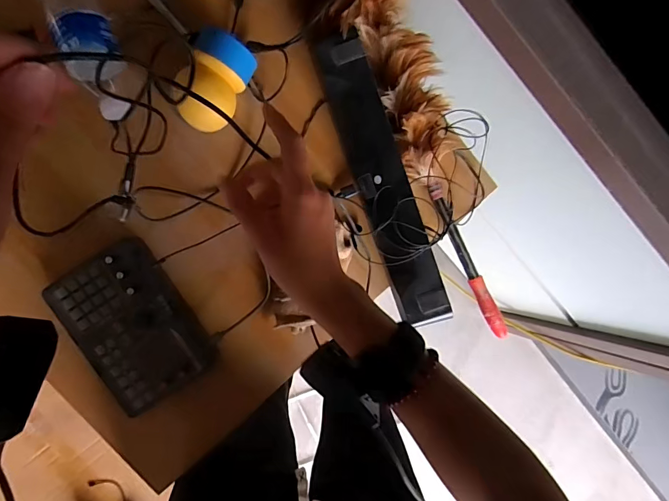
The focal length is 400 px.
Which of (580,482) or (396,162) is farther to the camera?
(580,482)

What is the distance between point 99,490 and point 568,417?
140.5 cm

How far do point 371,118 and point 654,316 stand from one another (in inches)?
23.84

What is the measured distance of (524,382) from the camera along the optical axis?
1369 mm

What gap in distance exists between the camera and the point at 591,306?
83.8cm

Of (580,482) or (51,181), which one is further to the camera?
(580,482)

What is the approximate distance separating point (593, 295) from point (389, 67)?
643mm

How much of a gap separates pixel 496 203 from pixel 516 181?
3.52 inches

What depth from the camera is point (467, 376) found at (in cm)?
132.8

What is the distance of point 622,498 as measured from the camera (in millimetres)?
1377

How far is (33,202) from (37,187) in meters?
0.018

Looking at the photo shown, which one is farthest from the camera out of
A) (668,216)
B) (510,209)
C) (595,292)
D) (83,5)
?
(510,209)

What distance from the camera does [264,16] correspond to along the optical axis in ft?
1.676

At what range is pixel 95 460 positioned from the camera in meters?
0.727

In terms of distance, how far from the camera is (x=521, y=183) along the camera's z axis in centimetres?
83.0

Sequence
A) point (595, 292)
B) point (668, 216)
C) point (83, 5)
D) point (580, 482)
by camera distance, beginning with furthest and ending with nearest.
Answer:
point (580, 482), point (595, 292), point (668, 216), point (83, 5)

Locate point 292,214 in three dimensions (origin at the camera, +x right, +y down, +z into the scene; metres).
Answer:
(-0.028, -0.024, 0.267)

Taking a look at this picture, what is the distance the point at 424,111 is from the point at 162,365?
42.5 centimetres

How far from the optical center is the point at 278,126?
286 millimetres

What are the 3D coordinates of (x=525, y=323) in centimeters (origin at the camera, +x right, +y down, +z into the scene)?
(53.5, 20.4, 111.5)

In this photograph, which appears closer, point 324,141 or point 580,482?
point 324,141

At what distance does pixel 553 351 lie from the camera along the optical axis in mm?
1383

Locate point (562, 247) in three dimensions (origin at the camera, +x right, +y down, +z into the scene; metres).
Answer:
(0.460, -0.006, 0.807)
